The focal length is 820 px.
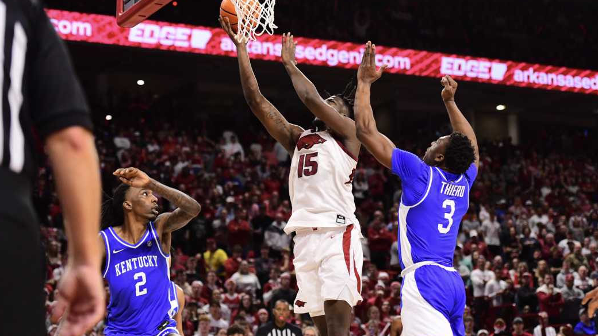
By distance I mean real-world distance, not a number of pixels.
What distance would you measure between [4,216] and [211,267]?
41.2ft

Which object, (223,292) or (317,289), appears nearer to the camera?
(317,289)

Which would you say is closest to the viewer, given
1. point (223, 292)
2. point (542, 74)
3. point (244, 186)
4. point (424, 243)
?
point (424, 243)

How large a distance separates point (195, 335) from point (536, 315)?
597 cm

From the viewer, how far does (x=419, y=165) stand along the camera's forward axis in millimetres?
5145

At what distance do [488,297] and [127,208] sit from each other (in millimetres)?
9954

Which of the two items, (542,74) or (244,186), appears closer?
(244,186)

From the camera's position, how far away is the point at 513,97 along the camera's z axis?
26.4 metres

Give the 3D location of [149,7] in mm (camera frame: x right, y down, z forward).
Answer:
(-1153, -1244, 6357)

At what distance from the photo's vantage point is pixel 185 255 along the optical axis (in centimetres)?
1455

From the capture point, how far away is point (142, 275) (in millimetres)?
5490

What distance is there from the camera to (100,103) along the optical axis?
72.2 feet

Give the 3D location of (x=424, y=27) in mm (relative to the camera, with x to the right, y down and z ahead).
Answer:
(3502, -3911, 22828)

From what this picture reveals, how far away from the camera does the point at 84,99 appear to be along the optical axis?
205 centimetres

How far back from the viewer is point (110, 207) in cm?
588

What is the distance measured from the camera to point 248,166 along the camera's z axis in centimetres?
1902

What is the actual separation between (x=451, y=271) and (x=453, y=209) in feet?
1.33

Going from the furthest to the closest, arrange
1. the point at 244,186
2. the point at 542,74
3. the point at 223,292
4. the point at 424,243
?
the point at 542,74 > the point at 244,186 > the point at 223,292 > the point at 424,243

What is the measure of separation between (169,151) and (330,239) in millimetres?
13093

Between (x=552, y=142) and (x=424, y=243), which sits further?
(x=552, y=142)

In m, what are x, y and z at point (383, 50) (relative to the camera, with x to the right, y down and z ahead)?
(2.15, -2.98, 20.73)

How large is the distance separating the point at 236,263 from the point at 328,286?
8772 millimetres

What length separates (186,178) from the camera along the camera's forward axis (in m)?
17.1
